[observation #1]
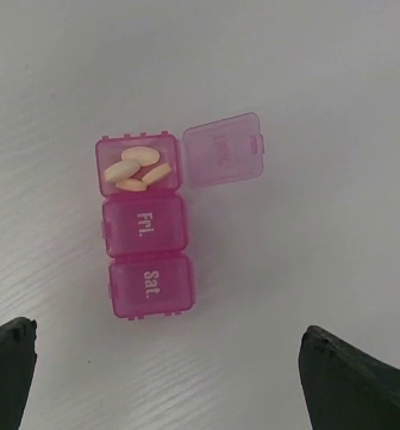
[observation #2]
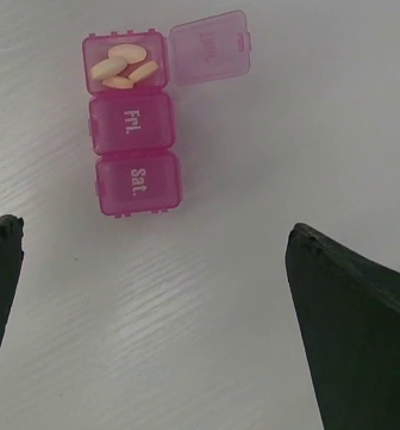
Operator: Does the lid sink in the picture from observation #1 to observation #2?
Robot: No.
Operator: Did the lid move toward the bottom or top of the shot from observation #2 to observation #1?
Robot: Bottom.
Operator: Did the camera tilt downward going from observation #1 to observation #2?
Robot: Yes.
